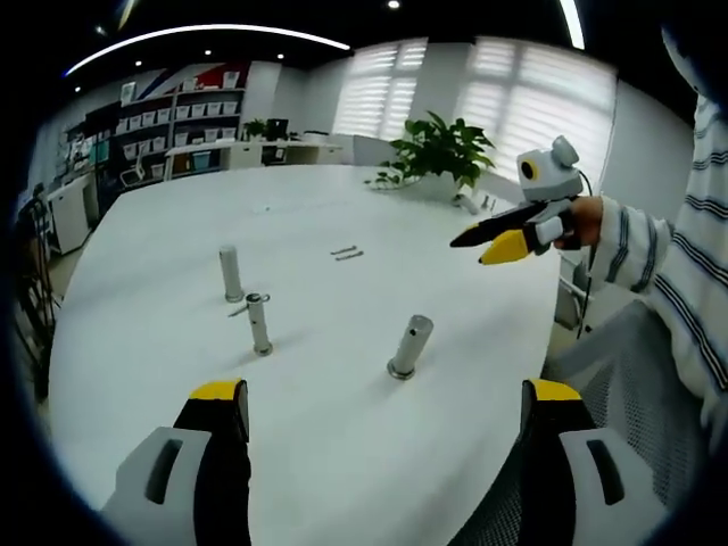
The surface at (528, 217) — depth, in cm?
25.5 centimeters.
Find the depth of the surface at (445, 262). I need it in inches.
17.5 inches.
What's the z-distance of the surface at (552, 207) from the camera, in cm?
21.0 centimeters.
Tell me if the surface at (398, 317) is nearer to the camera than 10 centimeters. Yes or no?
No.
